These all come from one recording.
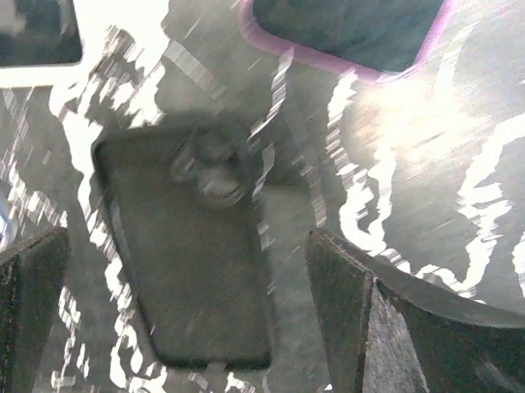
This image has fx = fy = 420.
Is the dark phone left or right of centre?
left
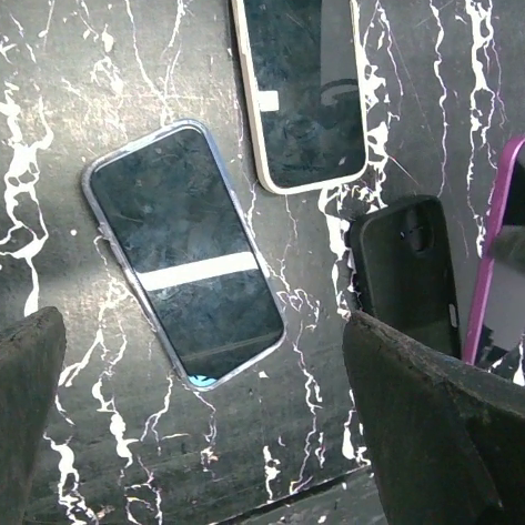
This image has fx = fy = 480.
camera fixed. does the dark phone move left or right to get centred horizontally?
left
